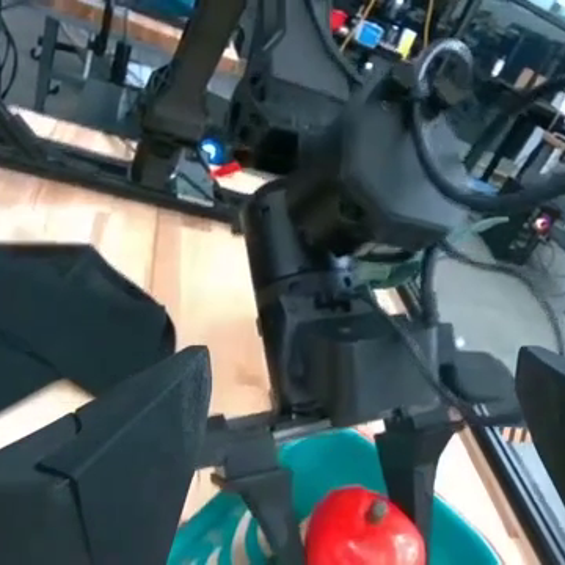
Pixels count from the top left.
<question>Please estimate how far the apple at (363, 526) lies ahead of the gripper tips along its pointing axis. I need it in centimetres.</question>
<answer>Roughly 8.4 cm.</answer>
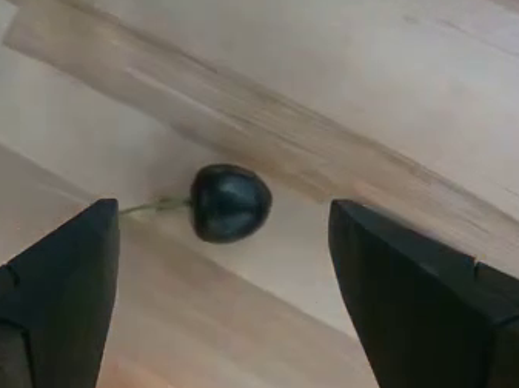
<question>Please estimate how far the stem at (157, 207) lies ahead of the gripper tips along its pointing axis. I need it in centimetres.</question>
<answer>Roughly 5.2 cm.</answer>
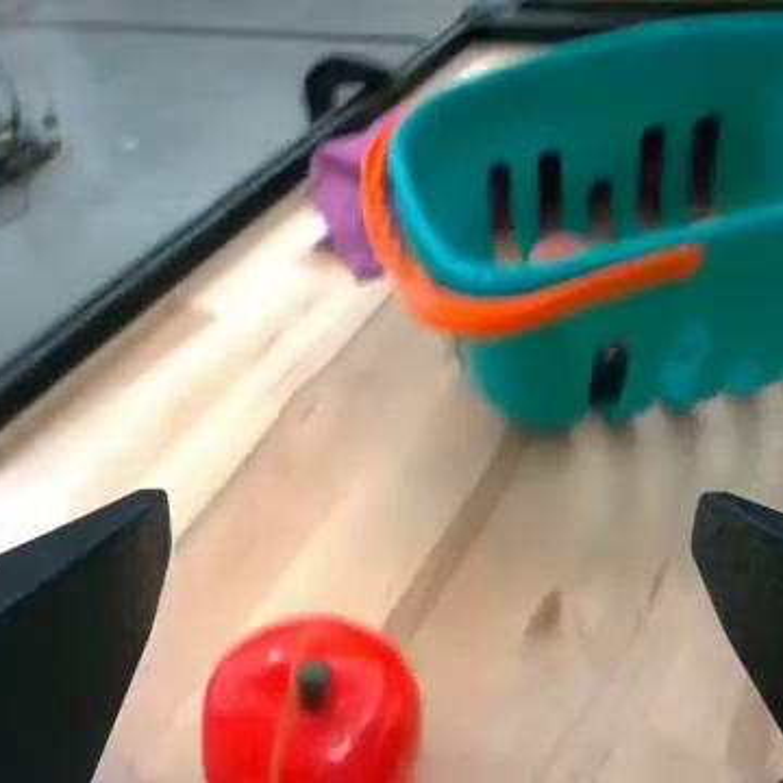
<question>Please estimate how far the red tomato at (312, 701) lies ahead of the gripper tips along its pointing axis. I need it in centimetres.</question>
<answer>Roughly 4.2 cm.</answer>
